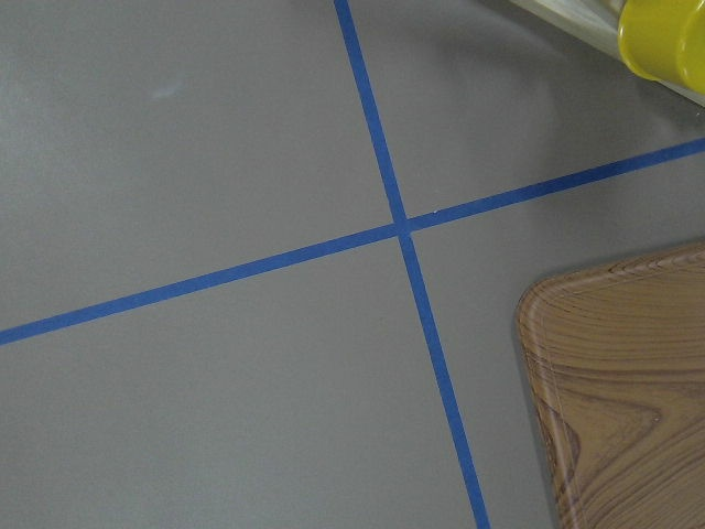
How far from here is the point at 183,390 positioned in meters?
0.380

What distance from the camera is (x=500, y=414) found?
39.3 centimetres

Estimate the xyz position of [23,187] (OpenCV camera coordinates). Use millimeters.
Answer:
(-260, -53, 371)

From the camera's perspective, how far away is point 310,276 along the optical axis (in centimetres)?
38.3

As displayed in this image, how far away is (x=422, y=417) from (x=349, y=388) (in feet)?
0.186

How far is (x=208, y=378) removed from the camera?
1.250ft

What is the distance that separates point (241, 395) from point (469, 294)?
17.8 centimetres

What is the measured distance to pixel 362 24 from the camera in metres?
0.379

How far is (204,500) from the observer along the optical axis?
1.257ft

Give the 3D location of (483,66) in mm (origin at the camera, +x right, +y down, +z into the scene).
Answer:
(60, -141, 384)

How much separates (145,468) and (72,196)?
0.650 ft

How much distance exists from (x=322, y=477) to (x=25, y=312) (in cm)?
23.8

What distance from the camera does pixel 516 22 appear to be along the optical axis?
1.260 ft

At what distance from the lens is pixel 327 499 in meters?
0.388

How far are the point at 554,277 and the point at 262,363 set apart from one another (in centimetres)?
21.8

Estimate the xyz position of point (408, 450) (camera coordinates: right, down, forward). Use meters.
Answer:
(0.006, 0.134, 0.390)

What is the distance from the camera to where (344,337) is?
1.264ft
